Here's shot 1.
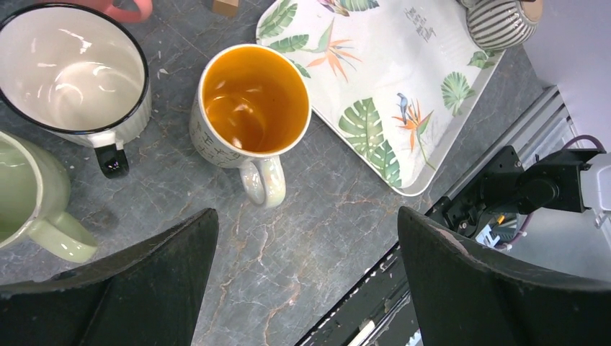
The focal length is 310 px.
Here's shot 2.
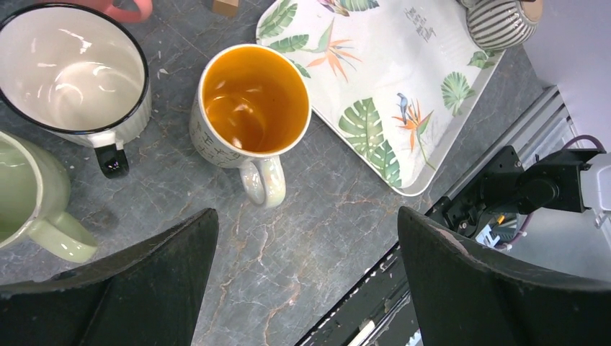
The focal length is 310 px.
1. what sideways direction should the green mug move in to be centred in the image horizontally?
Right
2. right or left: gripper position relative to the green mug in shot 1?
Right
